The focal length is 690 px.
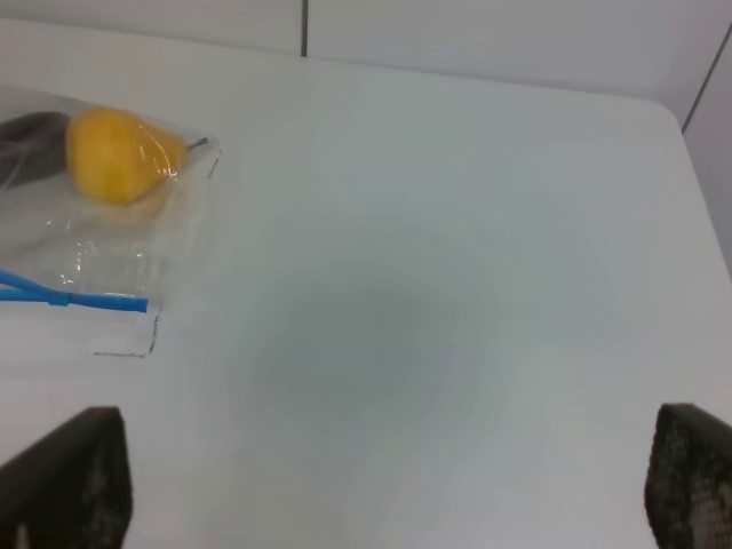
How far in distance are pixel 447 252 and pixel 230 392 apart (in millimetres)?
200

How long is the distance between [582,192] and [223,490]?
0.381 meters

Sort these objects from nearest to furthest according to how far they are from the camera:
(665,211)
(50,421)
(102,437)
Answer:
(102,437) → (50,421) → (665,211)

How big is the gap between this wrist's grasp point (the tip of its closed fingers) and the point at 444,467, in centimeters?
30.4

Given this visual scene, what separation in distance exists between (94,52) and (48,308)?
33.4 cm

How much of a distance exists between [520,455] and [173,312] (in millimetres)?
251

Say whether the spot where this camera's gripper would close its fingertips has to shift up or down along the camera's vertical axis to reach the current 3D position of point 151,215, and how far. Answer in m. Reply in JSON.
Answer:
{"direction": "up", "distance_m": 0.080}

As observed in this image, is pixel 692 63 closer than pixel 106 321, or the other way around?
pixel 106 321

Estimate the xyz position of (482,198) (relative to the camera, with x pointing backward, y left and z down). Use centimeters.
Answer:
(-57.7, -9.9, -6.7)

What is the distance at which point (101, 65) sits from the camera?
0.683 meters

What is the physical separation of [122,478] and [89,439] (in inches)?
0.68

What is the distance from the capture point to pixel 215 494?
39.3 cm

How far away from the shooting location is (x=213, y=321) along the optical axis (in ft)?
1.567

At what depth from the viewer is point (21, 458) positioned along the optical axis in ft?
0.323

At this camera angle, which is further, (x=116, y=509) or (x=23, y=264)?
(x=23, y=264)

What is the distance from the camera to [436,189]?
0.583 meters

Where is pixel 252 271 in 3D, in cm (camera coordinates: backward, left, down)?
(-51.0, 8.3, -0.5)

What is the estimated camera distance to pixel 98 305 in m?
0.440

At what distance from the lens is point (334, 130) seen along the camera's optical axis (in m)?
0.632

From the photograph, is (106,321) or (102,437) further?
(106,321)

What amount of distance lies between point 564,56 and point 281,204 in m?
0.326

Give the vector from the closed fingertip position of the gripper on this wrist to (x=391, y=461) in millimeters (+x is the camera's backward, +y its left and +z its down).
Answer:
(-291, -12, 78)

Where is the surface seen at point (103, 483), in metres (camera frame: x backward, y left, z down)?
(-0.109, 0.041, 0.032)

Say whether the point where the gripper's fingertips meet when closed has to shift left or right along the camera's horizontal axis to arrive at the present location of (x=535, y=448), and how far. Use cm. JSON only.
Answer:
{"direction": "right", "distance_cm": 10.0}

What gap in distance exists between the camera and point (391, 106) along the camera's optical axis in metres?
0.662

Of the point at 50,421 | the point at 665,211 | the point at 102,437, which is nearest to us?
the point at 102,437

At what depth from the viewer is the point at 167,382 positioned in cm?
44.2
